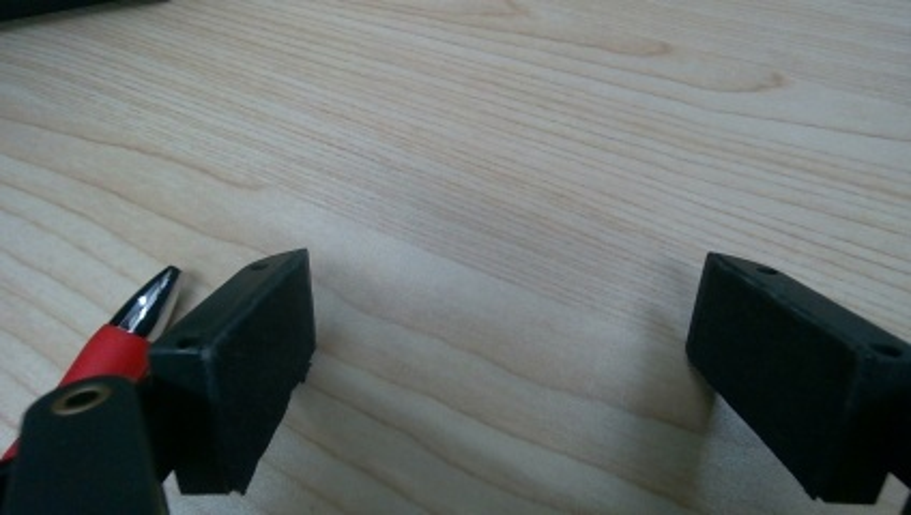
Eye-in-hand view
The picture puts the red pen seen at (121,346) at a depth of 9.0 cm.
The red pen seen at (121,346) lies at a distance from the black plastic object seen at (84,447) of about 5.2 cm.
